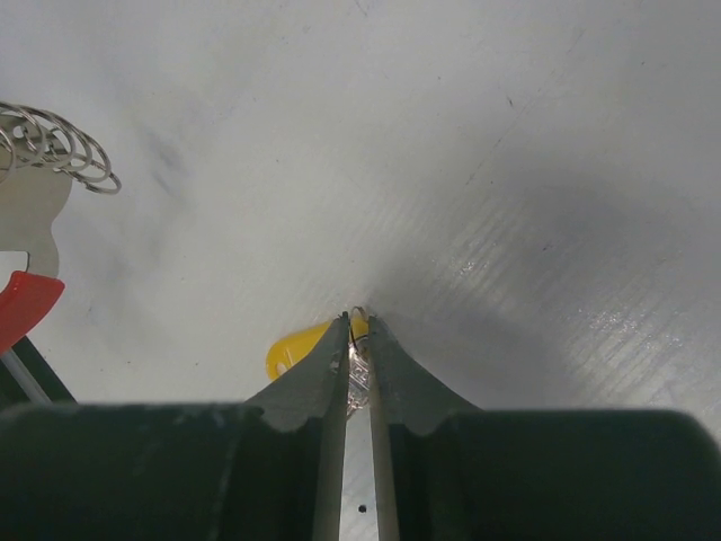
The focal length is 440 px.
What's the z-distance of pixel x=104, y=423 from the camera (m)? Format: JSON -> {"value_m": 0.033}
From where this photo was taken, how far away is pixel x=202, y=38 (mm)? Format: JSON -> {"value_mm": 194}
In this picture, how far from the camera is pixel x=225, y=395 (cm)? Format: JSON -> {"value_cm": 18.8}
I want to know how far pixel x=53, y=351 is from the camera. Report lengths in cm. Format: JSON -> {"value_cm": 23.2}
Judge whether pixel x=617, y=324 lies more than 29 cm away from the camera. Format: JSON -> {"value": false}
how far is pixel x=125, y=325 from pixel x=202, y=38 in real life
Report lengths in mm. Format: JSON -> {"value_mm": 137}
